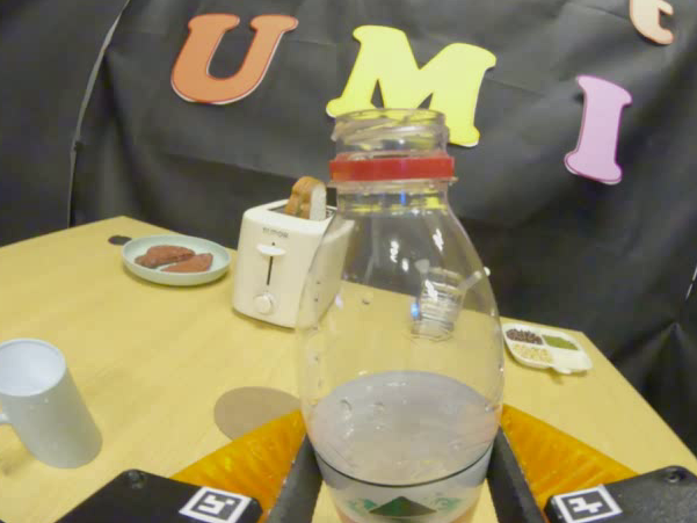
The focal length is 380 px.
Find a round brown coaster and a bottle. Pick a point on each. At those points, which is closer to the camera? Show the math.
Round brown coaster: pixel (253, 409), depth ≈ 32.7 cm
Bottle: pixel (401, 340), depth ≈ 8.8 cm
Comparison: 8.8 < 32.7
Closer to the camera: bottle
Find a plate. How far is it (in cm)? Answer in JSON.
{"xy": [175, 259], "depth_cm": 59.0}
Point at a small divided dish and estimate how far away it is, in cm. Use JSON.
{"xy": [545, 347], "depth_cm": 58.2}
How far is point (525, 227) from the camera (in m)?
0.817
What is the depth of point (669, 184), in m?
0.800
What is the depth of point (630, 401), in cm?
46.9
